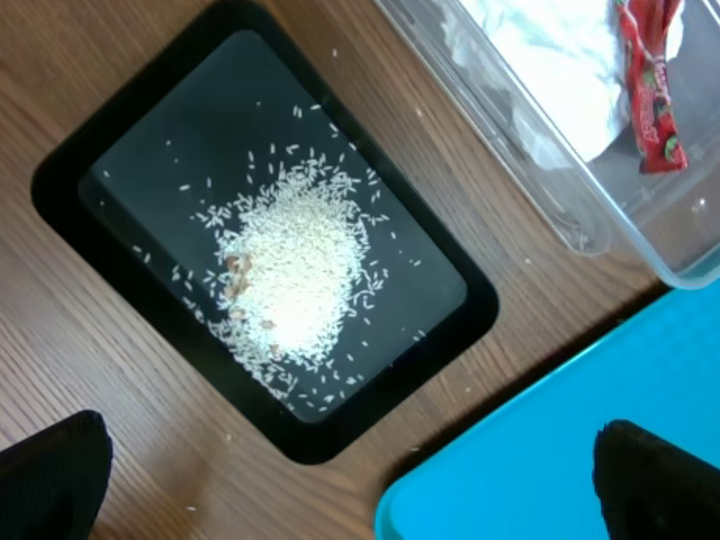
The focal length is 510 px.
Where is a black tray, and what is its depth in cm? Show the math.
Location: (174, 135)
Edges: (126, 84), (409, 392)
Size in pixels = sqrt((409 - 126)^2 + (392 - 84)^2) = 418 px
True size ≈ 29.6 cm
Distance = focal length * true size / size in pixels = 510 * 29.6 / 418 = 36.1 cm
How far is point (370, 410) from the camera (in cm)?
39.2
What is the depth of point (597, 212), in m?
0.364
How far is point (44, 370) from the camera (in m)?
0.373
